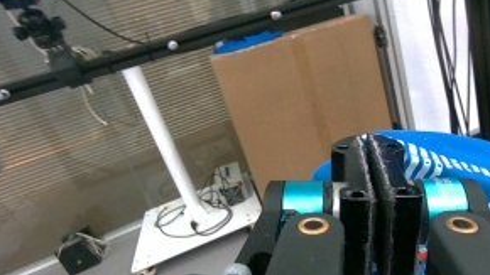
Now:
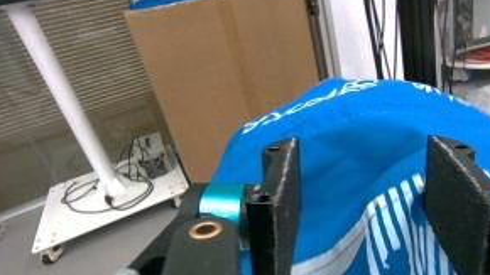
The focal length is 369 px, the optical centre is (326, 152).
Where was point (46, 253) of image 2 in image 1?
[142, 273]
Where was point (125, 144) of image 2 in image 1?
[208, 172]
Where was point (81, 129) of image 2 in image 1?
[172, 161]
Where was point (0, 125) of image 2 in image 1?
[109, 158]
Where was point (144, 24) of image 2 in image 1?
[227, 66]
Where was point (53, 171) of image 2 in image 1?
[147, 196]
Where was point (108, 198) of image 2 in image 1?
[194, 223]
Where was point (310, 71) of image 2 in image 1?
[379, 101]
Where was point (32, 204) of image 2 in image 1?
[131, 227]
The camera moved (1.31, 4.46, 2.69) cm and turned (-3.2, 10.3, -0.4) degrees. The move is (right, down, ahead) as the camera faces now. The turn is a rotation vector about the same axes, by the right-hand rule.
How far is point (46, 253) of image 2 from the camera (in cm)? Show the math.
In image 1: (142, 273)
Lens distortion: small
Corrected for the turn = (142, 273) rotated by (3.2, -10.3, 0.4) degrees = (53, 261)
Parallax in y = 261 - 253 = 8 px, too small to triangulate
Depth ≈ 151.2 cm
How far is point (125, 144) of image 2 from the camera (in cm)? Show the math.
In image 1: (208, 172)
Lens distortion: small
Corrected for the turn = (208, 172) rotated by (3.2, -10.3, 0.4) degrees = (130, 151)
Parallax in y = 151 - 144 = 7 px, too small to triangulate
Depth ≈ 199.9 cm
